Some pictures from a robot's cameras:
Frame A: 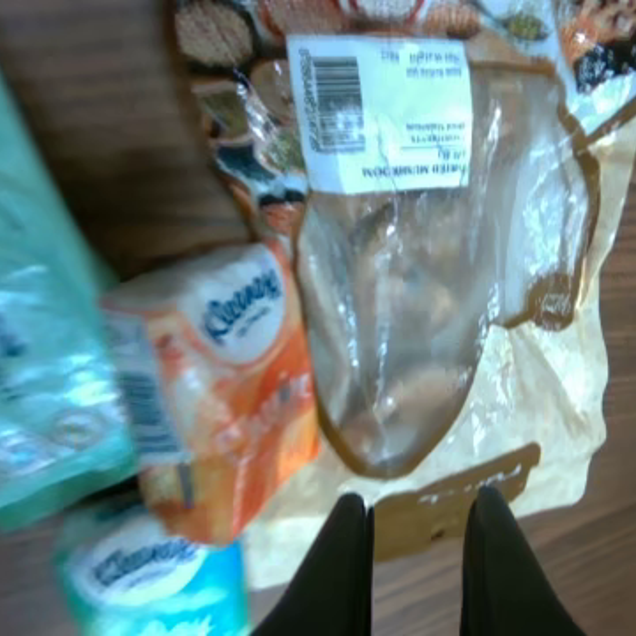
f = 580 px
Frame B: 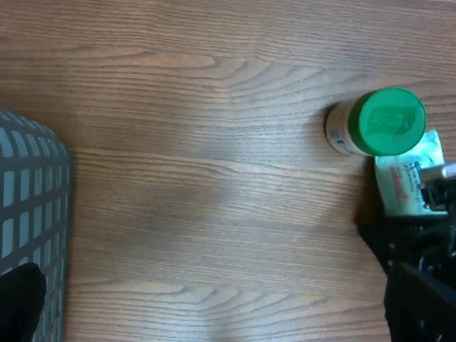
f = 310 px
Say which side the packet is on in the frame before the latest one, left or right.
left

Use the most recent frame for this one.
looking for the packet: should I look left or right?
right

